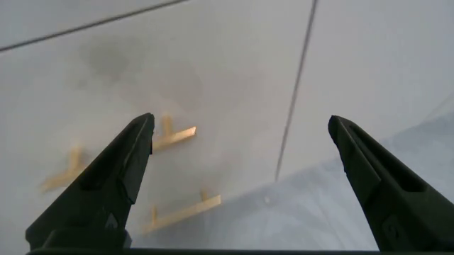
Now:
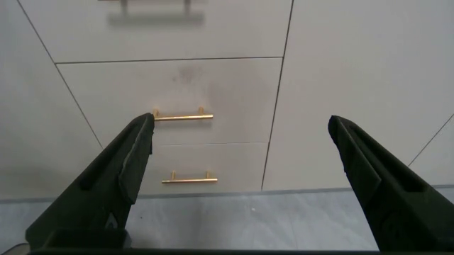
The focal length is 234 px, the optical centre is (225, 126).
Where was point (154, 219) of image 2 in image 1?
out of view
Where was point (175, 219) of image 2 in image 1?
out of view
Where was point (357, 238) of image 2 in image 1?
hidden
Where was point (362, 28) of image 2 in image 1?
out of view
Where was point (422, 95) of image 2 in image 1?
out of view
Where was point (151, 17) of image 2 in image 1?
out of view
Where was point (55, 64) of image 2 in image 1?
out of view
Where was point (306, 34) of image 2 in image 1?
out of view
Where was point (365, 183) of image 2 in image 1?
on the gripper
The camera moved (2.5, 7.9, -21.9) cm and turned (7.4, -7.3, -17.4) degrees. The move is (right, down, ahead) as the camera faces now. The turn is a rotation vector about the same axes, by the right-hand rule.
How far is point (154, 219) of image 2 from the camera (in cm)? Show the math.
Match in image 1: out of view, so can't triangulate
Depth ≈ 76.6 cm
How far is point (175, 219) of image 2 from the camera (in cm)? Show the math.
Match in image 1: out of view, so can't triangulate
Depth ≈ 76.6 cm
